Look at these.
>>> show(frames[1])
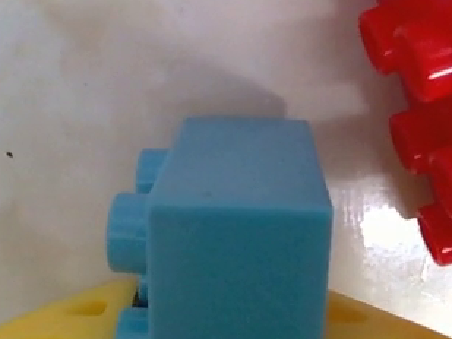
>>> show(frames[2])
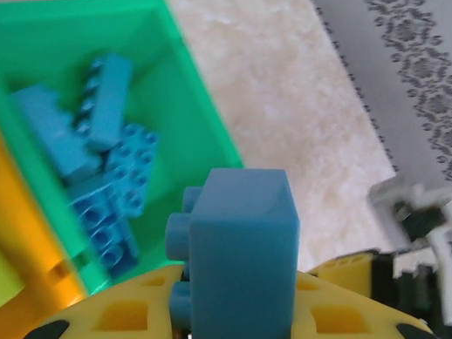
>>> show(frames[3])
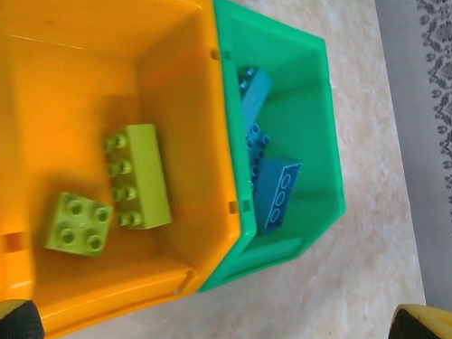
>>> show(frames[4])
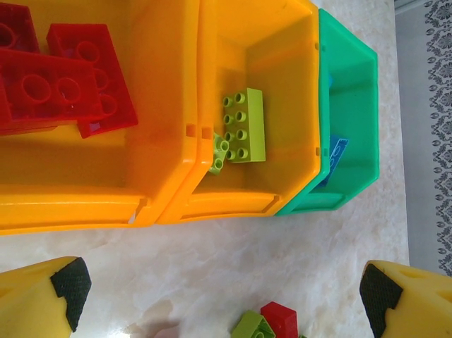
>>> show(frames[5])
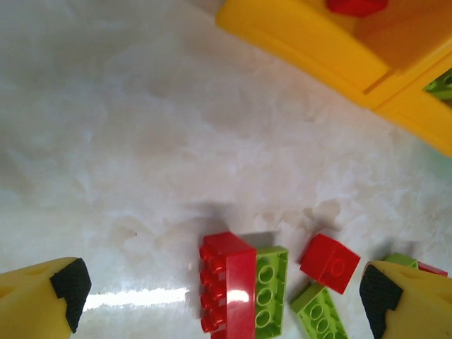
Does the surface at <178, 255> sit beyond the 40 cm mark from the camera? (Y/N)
N
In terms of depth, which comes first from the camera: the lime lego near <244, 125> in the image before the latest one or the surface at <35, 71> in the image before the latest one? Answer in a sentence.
For the lime lego near <244, 125> in the image before the latest one versus the surface at <35, 71> in the image before the latest one, closer to the camera is the surface at <35, 71> in the image before the latest one.
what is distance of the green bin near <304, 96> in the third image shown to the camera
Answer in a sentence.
The camera's distance to the green bin near <304, 96> in the third image shown comes out to 29.9 cm.
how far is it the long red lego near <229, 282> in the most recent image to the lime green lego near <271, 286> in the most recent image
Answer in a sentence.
The lime green lego near <271, 286> in the most recent image lies at a distance from the long red lego near <229, 282> in the most recent image of about 5.6 cm.
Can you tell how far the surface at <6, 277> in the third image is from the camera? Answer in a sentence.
The photo places the surface at <6, 277> in the third image at a depth of 12.0 cm.
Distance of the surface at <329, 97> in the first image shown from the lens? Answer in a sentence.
The camera's distance to the surface at <329, 97> in the first image shown comes out to 9.0 cm.
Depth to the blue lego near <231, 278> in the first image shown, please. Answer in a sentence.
The estimated depth of the blue lego near <231, 278> in the first image shown from the camera is 6.0 cm.
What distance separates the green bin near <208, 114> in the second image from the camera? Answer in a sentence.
Judging by eye, the green bin near <208, 114> in the second image is 22.4 cm from the camera.
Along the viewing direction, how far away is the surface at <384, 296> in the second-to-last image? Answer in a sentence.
The surface at <384, 296> in the second-to-last image appears at a camera distance of 8.1 cm.
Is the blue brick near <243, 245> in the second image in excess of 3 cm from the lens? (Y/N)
Y
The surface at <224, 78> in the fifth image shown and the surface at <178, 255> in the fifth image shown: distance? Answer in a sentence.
The vector from the surface at <224, 78> in the fifth image shown to the surface at <178, 255> in the fifth image shown has a length of 11.1 cm.
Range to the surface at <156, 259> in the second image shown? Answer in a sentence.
The distance between the lens and the surface at <156, 259> in the second image shown is 22.9 cm.
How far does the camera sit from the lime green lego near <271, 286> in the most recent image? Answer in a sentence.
The photo places the lime green lego near <271, 286> in the most recent image at a depth of 19.5 cm.
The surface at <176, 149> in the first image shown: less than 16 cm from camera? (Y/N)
Y
